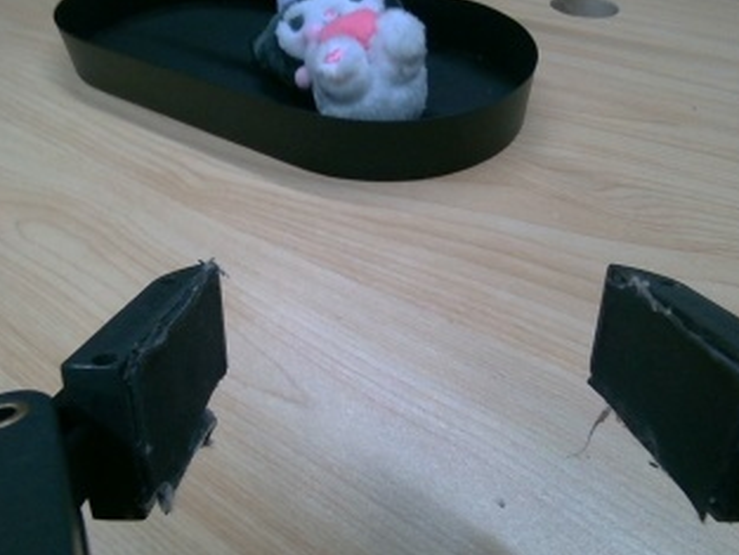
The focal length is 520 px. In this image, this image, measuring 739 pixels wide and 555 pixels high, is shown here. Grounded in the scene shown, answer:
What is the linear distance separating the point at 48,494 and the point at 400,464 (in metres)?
0.102

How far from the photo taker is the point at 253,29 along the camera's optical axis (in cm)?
34.8

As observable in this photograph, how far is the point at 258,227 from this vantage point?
207mm

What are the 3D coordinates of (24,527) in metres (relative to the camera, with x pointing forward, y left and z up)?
(0.046, 0.031, -0.023)

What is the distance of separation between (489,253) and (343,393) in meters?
0.081

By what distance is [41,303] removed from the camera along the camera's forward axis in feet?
0.588

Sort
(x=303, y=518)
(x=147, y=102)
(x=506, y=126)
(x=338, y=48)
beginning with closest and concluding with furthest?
1. (x=303, y=518)
2. (x=338, y=48)
3. (x=506, y=126)
4. (x=147, y=102)

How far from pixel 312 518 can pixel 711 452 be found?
9.3 cm

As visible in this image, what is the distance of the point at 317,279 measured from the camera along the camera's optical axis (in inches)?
7.35

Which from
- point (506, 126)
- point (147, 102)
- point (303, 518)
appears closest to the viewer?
point (303, 518)

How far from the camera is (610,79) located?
301 mm

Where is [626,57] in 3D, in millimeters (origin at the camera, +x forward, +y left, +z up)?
(322, -163, 139)

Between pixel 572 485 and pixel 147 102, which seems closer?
pixel 572 485

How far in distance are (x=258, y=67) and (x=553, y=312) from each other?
0.761 feet

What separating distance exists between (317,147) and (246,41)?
16.2 centimetres

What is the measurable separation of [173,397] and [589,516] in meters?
0.108

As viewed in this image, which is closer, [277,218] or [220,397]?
[220,397]

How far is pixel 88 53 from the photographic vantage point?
27.6 cm

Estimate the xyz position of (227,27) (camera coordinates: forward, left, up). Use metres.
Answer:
(0.354, 0.098, 0.174)

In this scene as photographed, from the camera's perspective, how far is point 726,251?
0.647ft

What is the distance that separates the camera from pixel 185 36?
0.343 meters

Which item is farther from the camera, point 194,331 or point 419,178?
point 419,178

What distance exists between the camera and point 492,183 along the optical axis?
0.228 meters
